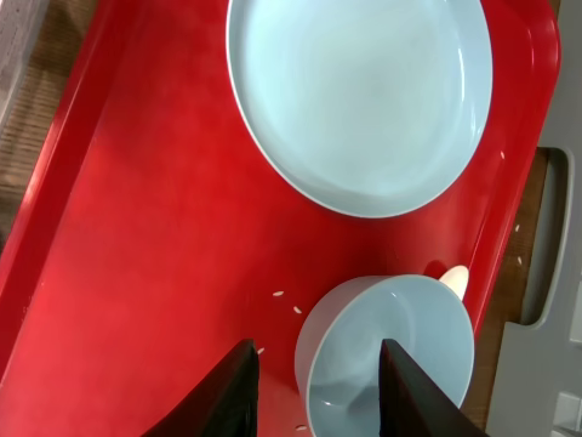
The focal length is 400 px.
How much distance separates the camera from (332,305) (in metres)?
0.224

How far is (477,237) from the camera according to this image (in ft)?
0.980

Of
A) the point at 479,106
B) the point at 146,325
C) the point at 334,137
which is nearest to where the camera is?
the point at 146,325

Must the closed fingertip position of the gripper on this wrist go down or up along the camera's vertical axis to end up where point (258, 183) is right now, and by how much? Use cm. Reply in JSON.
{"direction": "up", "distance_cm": 5.4}

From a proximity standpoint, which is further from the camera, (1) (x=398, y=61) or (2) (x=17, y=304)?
(1) (x=398, y=61)

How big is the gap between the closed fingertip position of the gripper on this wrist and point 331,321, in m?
0.112

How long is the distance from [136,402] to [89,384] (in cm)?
2.6

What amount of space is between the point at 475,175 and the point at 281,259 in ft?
0.548

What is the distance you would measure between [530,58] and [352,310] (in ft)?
0.810

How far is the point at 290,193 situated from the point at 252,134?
0.046 meters

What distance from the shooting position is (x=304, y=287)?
9.71 inches

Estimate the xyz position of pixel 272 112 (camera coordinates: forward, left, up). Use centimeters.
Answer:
(22.7, 1.0, 6.1)

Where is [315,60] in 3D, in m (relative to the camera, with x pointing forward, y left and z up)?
(0.234, -0.015, 0.095)

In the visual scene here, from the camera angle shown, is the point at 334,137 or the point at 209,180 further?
the point at 334,137

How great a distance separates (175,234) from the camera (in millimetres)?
217

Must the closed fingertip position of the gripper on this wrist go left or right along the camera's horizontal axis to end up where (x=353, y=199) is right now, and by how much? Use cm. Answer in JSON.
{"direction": "right", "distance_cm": 3.3}

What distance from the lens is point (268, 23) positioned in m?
0.222

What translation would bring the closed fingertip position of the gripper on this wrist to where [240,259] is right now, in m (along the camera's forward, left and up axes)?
(0.136, 0.035, 0.011)

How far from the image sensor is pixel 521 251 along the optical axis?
0.324 metres

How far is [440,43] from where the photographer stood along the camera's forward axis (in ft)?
0.866

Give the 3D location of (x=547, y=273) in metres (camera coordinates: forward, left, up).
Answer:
(0.304, -0.210, -0.045)

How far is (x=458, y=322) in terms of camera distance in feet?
0.795

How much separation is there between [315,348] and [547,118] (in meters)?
0.277

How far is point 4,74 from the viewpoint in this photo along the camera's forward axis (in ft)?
0.503

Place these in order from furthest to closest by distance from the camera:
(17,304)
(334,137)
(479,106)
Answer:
1. (479,106)
2. (334,137)
3. (17,304)

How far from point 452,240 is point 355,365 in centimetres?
11.7

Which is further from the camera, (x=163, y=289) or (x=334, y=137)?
(x=334, y=137)
